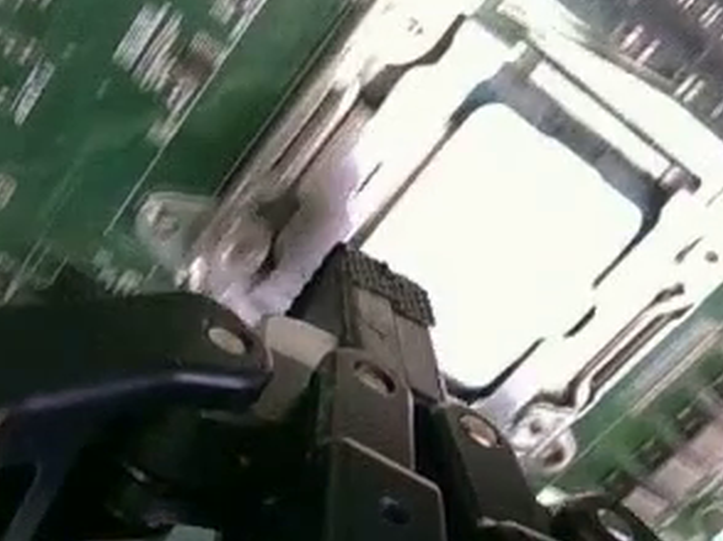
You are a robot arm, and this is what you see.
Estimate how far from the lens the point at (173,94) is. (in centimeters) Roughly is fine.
16 cm
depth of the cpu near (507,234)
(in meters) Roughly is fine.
0.17 m
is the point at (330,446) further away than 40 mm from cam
yes
